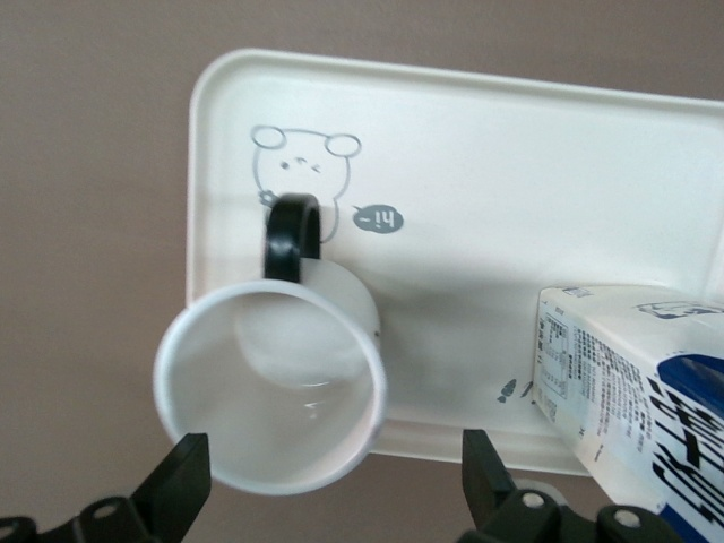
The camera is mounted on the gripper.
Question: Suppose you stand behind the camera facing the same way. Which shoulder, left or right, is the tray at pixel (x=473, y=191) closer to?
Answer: Right.

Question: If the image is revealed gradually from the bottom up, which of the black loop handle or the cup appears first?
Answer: The cup.

